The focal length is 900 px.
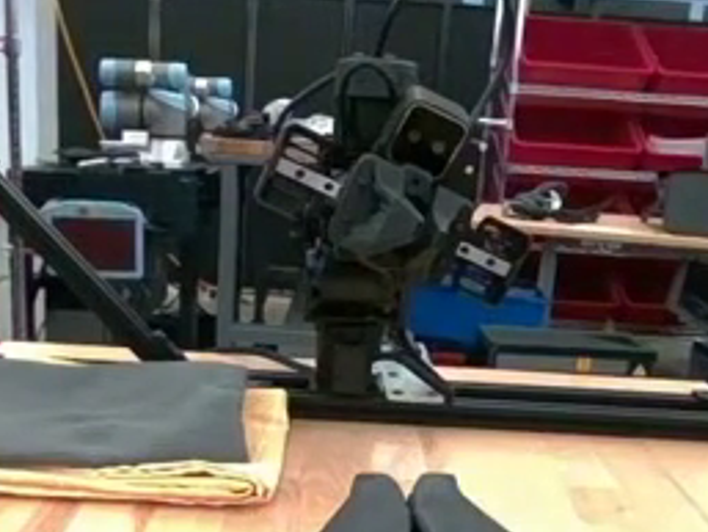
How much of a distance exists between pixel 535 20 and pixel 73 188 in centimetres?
210.6

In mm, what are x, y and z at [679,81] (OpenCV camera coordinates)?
(1327, -745, 3806)

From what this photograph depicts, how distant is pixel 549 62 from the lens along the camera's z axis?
3.832 metres

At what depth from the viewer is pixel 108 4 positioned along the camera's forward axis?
4.345 m

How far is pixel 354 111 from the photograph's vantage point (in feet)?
2.140

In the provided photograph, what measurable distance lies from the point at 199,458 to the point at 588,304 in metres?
3.242

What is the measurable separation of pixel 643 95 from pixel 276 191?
11.469 feet

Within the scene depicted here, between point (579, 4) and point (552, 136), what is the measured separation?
0.579 meters

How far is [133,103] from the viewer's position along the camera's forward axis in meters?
2.782

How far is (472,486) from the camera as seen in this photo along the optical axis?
24.92 inches

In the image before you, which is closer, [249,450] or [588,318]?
[249,450]

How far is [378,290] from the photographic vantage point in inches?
28.80

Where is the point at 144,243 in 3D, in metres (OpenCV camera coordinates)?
(-0.650, -0.064, 2.751)

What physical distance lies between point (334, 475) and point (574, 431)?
241mm

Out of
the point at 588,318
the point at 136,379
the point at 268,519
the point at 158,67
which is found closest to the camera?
the point at 268,519

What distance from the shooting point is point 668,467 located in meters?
0.702

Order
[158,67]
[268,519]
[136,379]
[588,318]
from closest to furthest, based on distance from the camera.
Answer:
1. [268,519]
2. [136,379]
3. [158,67]
4. [588,318]

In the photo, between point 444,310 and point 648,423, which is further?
point 444,310

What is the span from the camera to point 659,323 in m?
3.627

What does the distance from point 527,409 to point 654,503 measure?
157 mm

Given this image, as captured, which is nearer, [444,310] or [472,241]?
[472,241]

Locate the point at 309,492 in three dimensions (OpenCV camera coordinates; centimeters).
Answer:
(-3.0, 15.5, 59.8)

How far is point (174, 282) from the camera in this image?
289.0 cm
